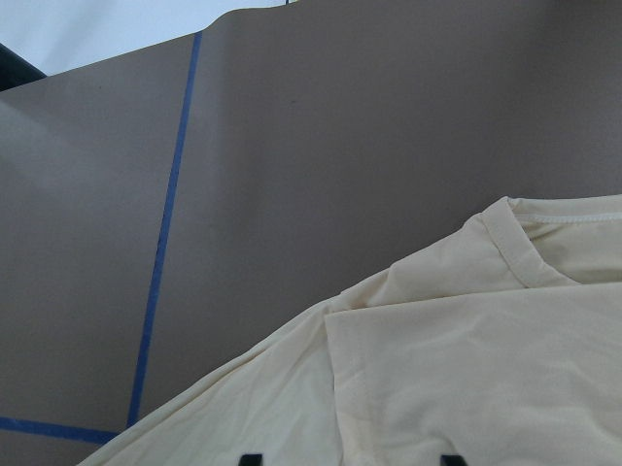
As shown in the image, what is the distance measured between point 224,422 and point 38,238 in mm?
297

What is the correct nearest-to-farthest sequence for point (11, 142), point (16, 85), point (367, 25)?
point (367, 25), point (11, 142), point (16, 85)

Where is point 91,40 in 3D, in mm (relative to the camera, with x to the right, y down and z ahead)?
(-362, -315, 738)

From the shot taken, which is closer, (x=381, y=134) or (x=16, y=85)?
(x=381, y=134)

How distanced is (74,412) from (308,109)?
32.3cm

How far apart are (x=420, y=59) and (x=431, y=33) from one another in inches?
0.98

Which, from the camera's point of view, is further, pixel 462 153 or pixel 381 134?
pixel 381 134

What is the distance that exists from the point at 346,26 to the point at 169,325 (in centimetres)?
29.9

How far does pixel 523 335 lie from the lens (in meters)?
0.26

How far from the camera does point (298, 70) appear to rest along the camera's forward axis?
1.324ft

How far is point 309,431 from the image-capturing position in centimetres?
29.4

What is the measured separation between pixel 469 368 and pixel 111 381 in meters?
0.28

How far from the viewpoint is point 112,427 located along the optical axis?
356mm

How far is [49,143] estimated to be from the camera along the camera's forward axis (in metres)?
0.52

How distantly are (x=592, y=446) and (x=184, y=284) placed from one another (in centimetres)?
29.7

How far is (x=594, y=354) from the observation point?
246 millimetres

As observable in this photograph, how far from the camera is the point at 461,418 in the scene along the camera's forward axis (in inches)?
10.28

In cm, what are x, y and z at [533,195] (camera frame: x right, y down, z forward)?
(14.2, -2.3, 29.0)

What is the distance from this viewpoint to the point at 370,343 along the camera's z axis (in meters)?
0.30

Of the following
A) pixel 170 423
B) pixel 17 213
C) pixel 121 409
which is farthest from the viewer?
pixel 17 213

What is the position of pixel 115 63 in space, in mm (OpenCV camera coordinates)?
(-228, -195, 519)

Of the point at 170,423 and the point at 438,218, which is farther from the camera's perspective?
the point at 170,423

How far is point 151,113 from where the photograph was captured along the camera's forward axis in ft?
1.52
